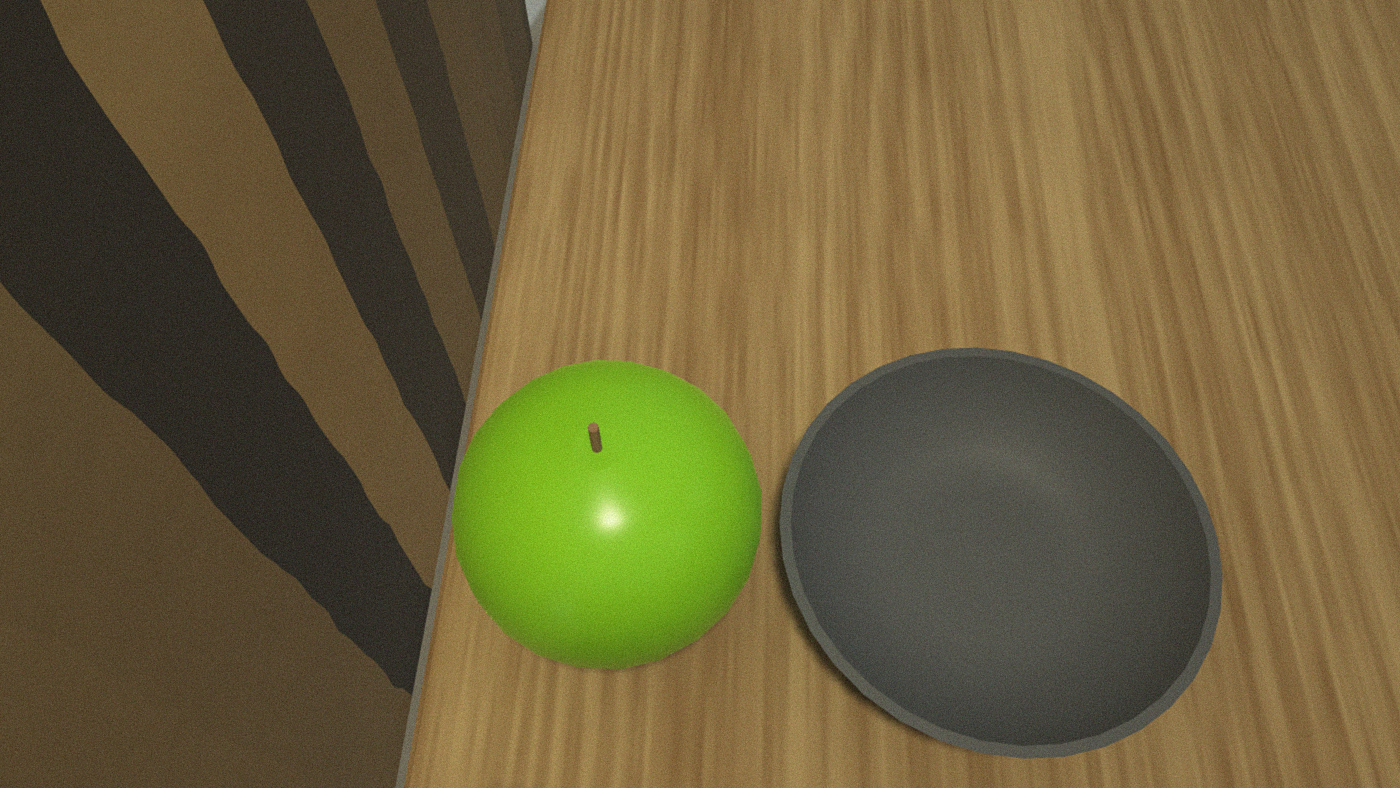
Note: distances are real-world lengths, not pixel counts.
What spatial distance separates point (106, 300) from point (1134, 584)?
1.444ft

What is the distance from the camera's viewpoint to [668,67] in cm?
40.7

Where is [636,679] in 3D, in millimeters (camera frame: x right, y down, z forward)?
(-18, 80, 286)

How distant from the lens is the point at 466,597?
0.298 meters

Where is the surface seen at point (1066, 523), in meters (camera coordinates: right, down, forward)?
(0.109, 0.039, 0.305)

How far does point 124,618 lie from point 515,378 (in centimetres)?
28.7

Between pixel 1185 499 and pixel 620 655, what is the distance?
16.2cm

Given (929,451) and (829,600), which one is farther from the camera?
(929,451)

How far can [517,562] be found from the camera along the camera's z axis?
0.776 ft

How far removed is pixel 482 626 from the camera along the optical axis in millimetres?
294

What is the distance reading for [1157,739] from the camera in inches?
10.95

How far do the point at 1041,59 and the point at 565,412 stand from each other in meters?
0.273

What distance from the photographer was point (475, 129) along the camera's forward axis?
1115 millimetres

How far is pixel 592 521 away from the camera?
9.15 inches

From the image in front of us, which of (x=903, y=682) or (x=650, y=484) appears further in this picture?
(x=903, y=682)

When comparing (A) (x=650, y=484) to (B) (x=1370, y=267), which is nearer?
(A) (x=650, y=484)

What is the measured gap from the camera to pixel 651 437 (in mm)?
242

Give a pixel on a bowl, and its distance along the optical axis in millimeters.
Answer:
(1001, 553), 301 millimeters
